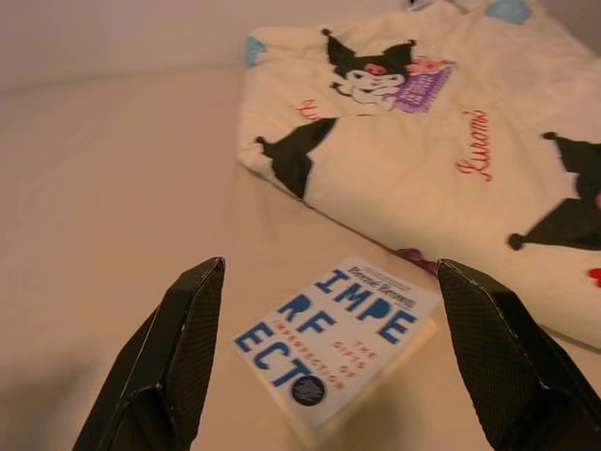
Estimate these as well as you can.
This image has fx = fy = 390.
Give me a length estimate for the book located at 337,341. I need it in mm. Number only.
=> 190
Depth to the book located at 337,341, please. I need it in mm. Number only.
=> 403
